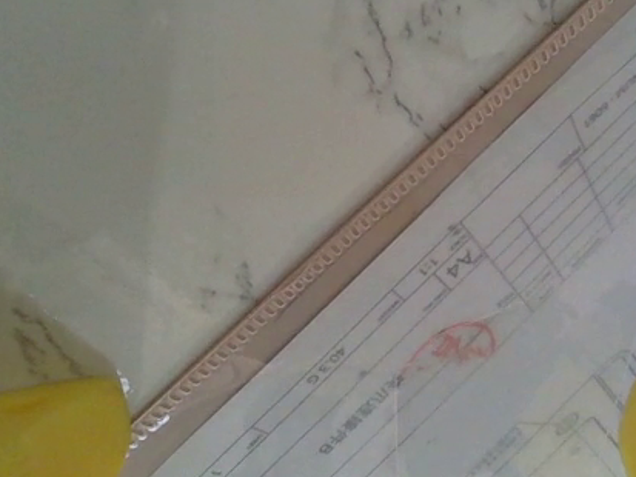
The camera's distance to the sheet at column 567, row 266 is greater than its distance to the surface at column 245, row 65 by 5.2 centimeters.
The z-distance from the camera to the surface at column 96, row 134 is 7.1 centimeters.
The straight-line distance between the surface at column 96, row 134 and the sheet at column 567, row 266 is 9.8 centimeters.
